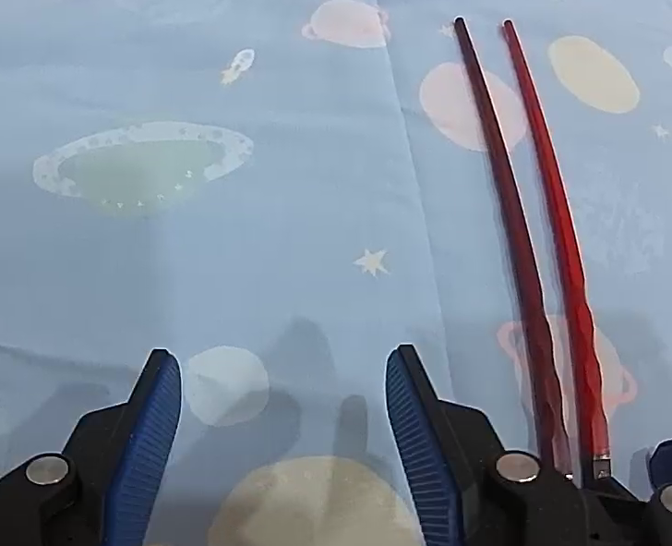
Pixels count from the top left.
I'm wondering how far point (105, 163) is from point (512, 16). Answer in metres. 0.209 metres
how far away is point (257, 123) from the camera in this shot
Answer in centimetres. 19.6 centimetres
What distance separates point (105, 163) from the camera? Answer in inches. 7.0 inches
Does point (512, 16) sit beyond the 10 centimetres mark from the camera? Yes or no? yes
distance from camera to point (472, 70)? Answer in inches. 9.0 inches
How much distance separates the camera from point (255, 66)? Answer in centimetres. 21.1 centimetres
